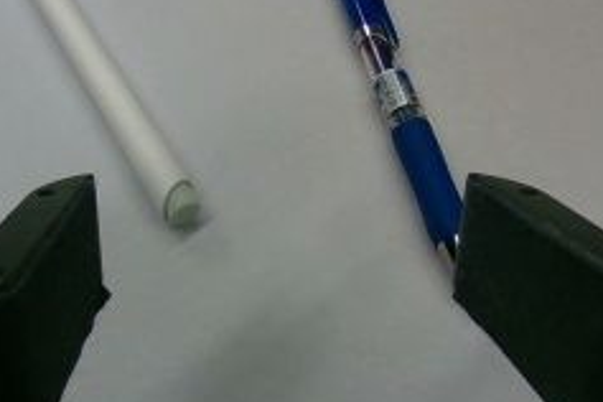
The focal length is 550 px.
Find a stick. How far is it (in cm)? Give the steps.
Pixel: (105, 82)
Edges: (91, 97), (126, 77)
Apparent size = √((126 - 91)² + (97 - 77)²) = 40 px
Actual size ≈ 1.4 cm
Depth = focal length · actual size / apparent size = 550 · 1.4 / 40 = 19.2 cm
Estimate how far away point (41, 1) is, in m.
0.219
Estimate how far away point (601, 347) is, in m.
0.070
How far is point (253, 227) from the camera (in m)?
0.160
